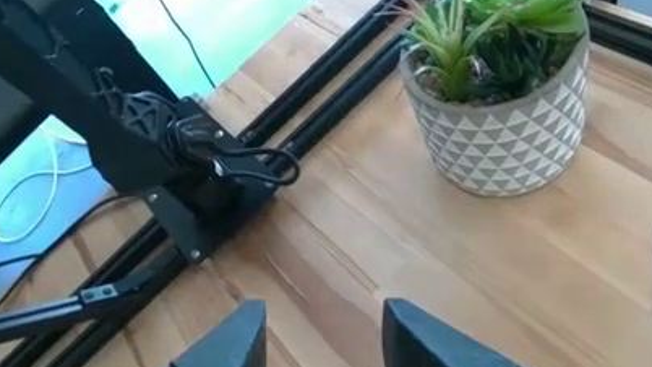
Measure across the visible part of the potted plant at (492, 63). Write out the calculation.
True span ≈ 12.8 cm
Opposite edges: (402, 57), (587, 71)
Span in pixels = √((587 − 402)² + (71 − 57)²) = 186 px
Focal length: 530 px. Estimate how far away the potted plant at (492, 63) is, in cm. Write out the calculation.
Depth = focal length × true span ÷ span in pixels = 530 × 12.8 ÷ 186 = 36.5 cm
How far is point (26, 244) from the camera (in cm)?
211.7
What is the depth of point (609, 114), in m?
0.46
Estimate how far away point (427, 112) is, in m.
0.40
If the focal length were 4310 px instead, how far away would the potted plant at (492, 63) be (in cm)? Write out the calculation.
Depth = focal length × true span ÷ span in pixels = 4310 × 12.8 ÷ 186 = 296.6 cm
